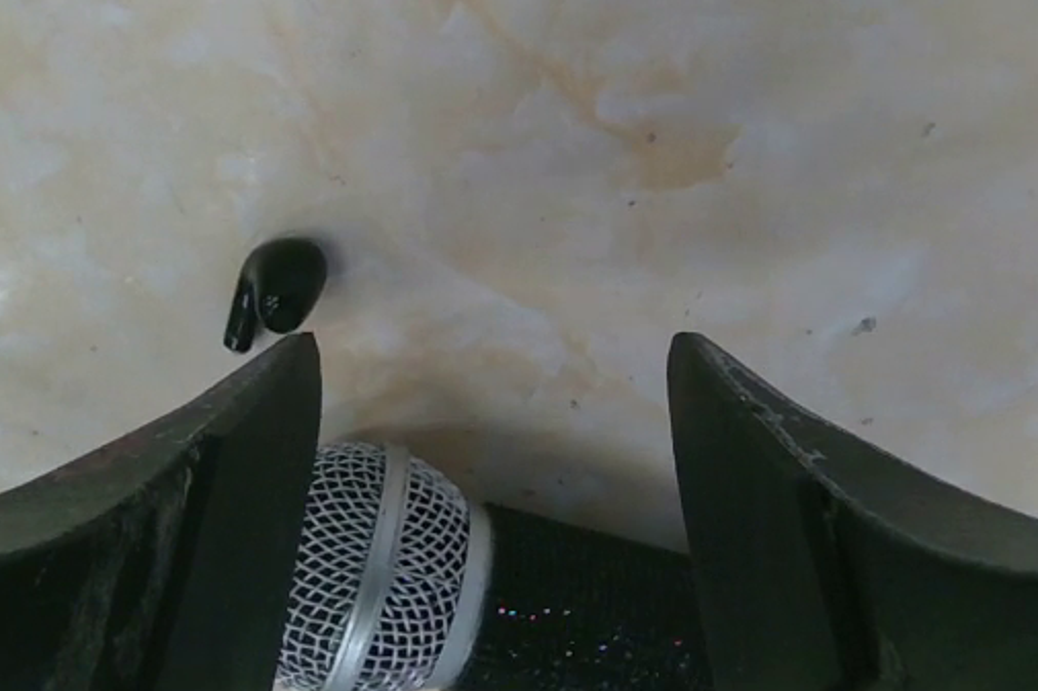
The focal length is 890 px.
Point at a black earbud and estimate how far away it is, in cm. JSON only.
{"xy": [284, 271], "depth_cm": 17.2}
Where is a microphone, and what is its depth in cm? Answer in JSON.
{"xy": [495, 605], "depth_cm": 17.1}
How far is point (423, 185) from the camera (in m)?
0.17
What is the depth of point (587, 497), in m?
0.21
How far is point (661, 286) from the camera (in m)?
0.18
